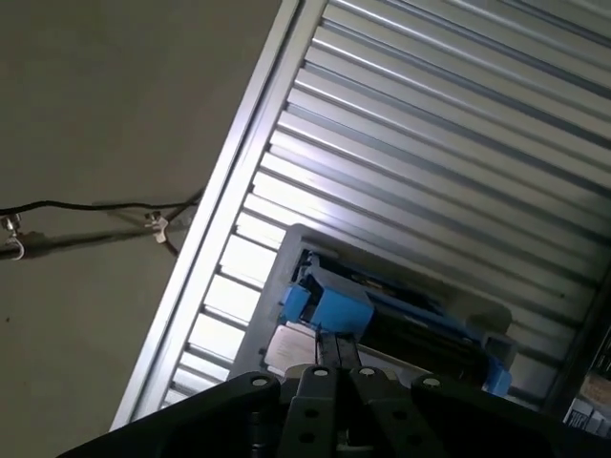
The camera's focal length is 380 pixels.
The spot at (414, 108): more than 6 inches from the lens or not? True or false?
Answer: True
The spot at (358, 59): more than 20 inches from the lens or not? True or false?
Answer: False
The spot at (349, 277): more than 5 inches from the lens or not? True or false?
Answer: True
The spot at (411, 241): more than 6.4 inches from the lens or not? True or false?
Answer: True
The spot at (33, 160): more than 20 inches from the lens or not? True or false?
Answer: True
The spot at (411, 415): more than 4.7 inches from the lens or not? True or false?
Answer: False
